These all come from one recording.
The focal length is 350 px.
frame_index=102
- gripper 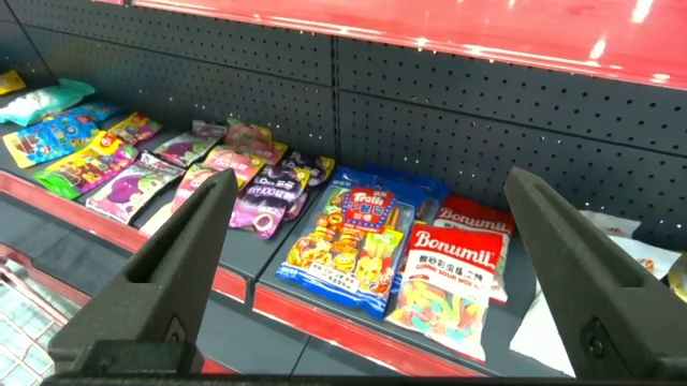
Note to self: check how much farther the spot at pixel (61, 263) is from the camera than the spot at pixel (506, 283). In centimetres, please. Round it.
Subtracting the depth of the spot at pixel (506, 283) from that of the spot at pixel (61, 263) gives 52 cm.
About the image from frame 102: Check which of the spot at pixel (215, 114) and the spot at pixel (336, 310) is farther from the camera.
Between the spot at pixel (215, 114) and the spot at pixel (336, 310), the object deeper in the scene is the spot at pixel (215, 114).
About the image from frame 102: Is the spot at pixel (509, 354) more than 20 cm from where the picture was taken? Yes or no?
Yes
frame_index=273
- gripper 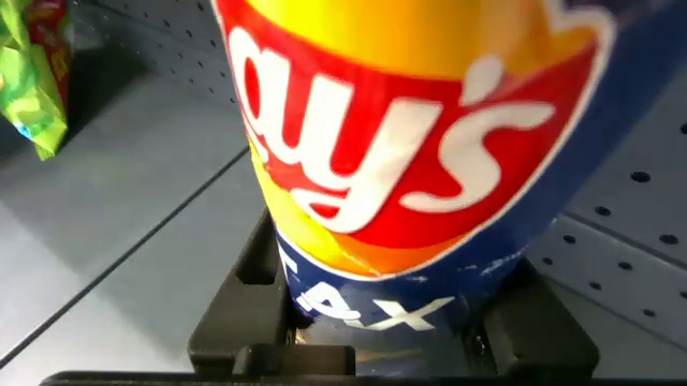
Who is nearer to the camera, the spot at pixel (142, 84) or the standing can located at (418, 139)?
Checking the spot at pixel (142, 84) against the standing can located at (418, 139), the one with less depth is the standing can located at (418, 139).
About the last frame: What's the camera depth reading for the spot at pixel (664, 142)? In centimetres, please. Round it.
The spot at pixel (664, 142) appears at a camera distance of 12 cm.
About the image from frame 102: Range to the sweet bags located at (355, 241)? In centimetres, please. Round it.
Seen from the camera, the sweet bags located at (355, 241) lies at a depth of 52 cm.
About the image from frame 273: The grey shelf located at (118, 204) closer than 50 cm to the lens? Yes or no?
Yes
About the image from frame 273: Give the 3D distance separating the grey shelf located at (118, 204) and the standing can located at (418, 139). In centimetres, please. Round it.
The grey shelf located at (118, 204) and the standing can located at (418, 139) sit about 25 cm from each other.
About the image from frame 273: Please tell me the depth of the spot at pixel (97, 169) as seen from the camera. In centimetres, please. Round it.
From where the picture was taken, the spot at pixel (97, 169) is about 25 cm away.
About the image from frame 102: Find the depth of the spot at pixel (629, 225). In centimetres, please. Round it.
The camera sees the spot at pixel (629, 225) at a depth of 54 cm.
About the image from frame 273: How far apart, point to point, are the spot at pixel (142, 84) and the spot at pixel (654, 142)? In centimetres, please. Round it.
The spot at pixel (142, 84) and the spot at pixel (654, 142) sit about 35 cm from each other.
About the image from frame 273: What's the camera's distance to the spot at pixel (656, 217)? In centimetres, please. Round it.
The camera sees the spot at pixel (656, 217) at a depth of 14 cm.
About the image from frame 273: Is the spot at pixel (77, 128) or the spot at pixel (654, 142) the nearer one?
Looking at the spot at pixel (77, 128) and the spot at pixel (654, 142), the camera sits closer to the spot at pixel (654, 142).
